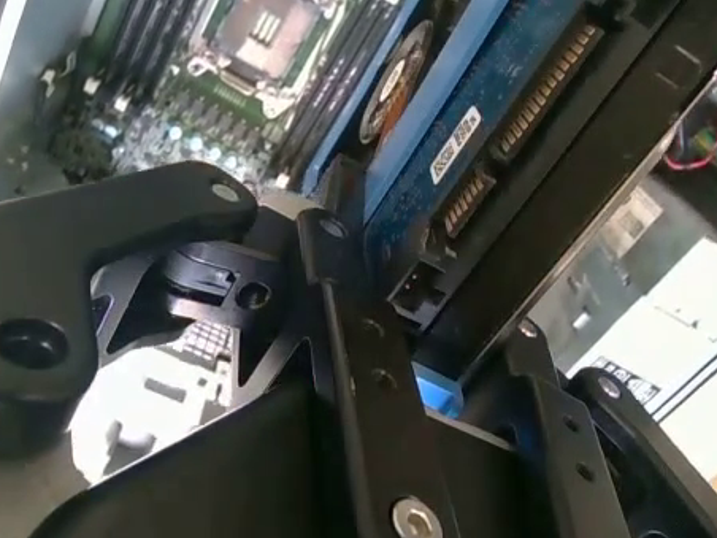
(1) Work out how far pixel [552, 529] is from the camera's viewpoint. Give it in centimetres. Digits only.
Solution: 7.7
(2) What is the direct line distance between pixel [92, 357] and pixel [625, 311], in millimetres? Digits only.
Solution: 326
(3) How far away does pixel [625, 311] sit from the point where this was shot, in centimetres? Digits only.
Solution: 34.4
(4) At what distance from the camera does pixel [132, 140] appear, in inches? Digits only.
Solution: 17.5
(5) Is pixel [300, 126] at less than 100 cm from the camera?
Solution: Yep.
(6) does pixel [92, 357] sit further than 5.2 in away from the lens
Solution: Nope.
